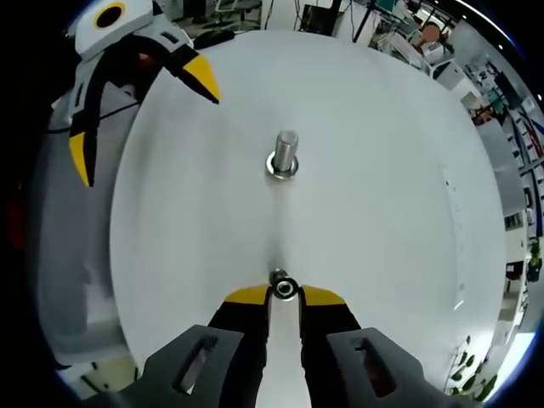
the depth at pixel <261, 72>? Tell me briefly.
254 mm or so.
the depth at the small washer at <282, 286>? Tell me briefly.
123 mm or so.
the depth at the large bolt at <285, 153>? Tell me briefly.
157 mm or so.
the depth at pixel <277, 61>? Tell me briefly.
267 mm or so.
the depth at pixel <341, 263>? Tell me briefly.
189 mm or so.
